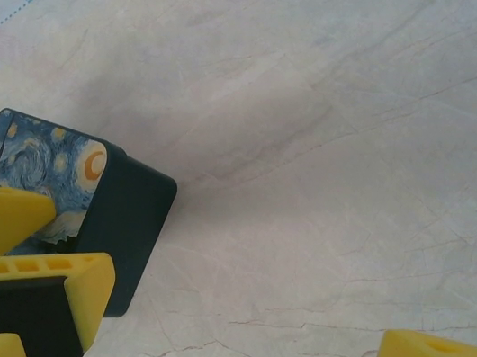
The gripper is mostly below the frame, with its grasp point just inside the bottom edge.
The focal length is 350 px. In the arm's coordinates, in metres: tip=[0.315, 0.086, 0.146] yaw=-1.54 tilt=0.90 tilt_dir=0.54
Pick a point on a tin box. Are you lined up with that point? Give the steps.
Tin box: pixel (131, 226)
Spot straight below the gripper: (321, 335)
Error right in the picture: about -0.118 m
Error up in the picture: about 0.075 m
Picture right, in the arm's axes = (cos(yaw), sin(yaw)) = (cos(-1.54), sin(-1.54)) = (0.031, -1.000)
Picture up, in the arm's axes = (-sin(yaw), cos(yaw)) = (1.000, 0.031)
Move = error right * picture right + error up * picture up = -0.118 * (0.031, -1.000) + 0.075 * (1.000, 0.031) = (0.071, 0.120) m
Target = tip + move = (0.315, 0.086) + (0.071, 0.120) = (0.386, 0.206) m
Distance to move = sqrt(0.071^2 + 0.120^2) = 0.139 m
Lined up (within 0.02 m)? 0.139 >= 0.02, so no
